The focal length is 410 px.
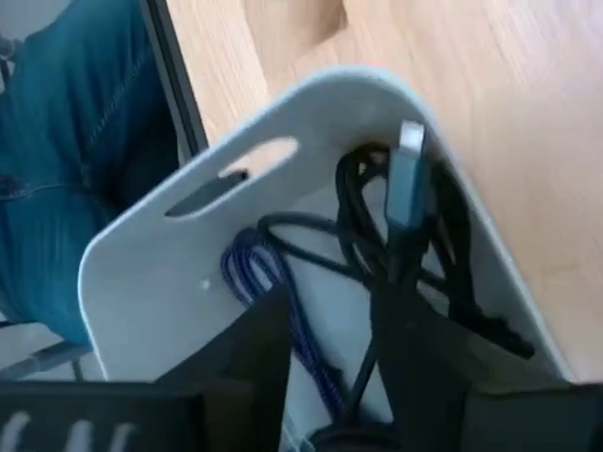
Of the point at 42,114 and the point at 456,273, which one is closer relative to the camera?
the point at 456,273

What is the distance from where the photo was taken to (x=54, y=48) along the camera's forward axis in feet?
1.864

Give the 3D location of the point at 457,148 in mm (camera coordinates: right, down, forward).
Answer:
(59, -29, 155)

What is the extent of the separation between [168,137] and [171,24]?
0.496 m

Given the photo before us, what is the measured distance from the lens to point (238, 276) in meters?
0.192

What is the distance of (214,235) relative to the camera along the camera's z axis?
17.5 centimetres

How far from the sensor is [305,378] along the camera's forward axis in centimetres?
19.1

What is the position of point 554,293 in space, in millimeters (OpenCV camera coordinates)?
(88, 23, 142)

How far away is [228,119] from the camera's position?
208mm

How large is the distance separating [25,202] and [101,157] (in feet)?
0.405

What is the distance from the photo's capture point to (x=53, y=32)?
574 mm

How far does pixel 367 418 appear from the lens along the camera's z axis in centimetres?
17.7

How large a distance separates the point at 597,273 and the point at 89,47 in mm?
638

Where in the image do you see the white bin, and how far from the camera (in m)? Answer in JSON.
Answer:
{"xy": [168, 283], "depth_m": 0.169}

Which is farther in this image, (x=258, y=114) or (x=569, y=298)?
(x=569, y=298)

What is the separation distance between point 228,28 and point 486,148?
0.453 feet

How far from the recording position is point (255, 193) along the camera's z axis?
155 millimetres

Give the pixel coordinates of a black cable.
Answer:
(354, 207)

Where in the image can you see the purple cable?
(256,269)

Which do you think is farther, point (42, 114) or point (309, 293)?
point (42, 114)
